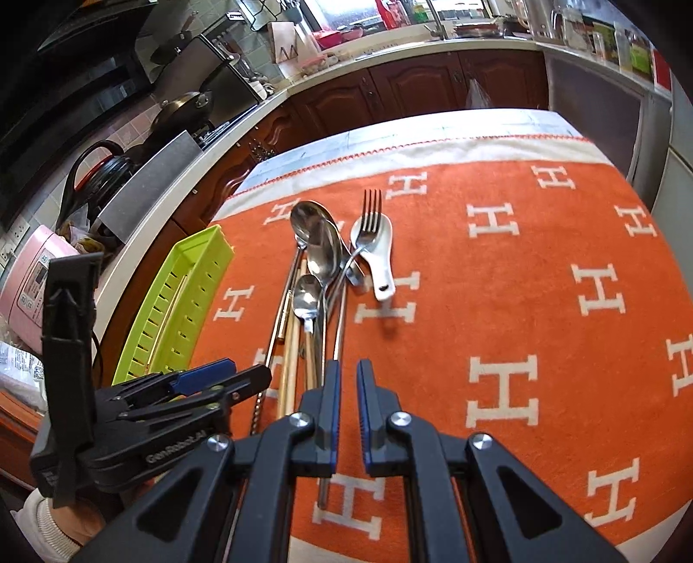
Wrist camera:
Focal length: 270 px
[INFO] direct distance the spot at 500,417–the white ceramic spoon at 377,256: 155 millimetres
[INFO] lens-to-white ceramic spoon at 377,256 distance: 219 millimetres
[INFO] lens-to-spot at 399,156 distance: 319 millimetres
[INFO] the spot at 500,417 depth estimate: 125 millimetres
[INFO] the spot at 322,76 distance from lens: 791 millimetres
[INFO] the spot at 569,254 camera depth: 157 millimetres
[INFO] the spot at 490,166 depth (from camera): 246 millimetres
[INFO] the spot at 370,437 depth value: 74 millimetres
